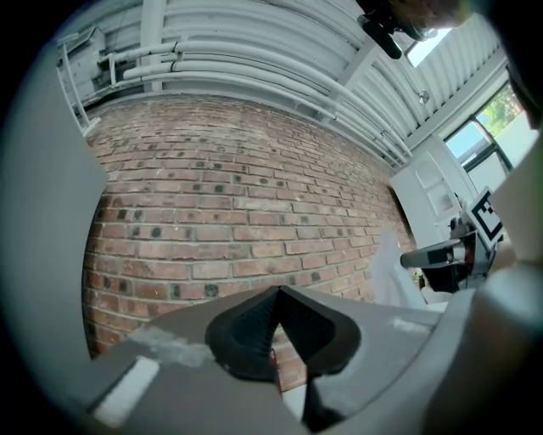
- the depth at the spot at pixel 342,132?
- 124.5cm
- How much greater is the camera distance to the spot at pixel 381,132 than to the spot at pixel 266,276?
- 78.7cm
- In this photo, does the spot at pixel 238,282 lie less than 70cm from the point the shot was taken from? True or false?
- True
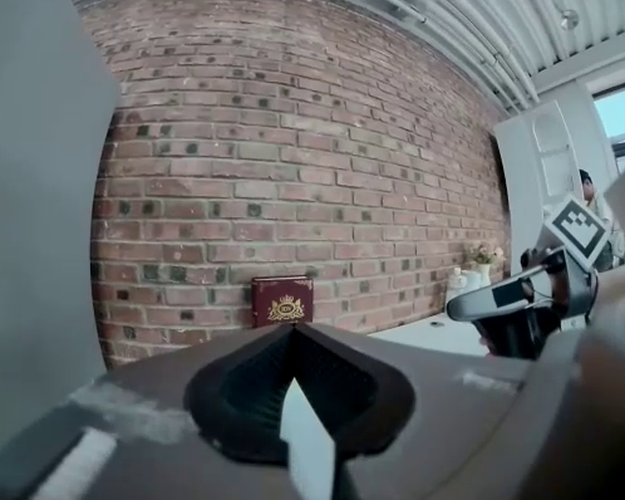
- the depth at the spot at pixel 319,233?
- 55.6cm
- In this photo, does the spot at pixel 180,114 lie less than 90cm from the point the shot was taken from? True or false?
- True
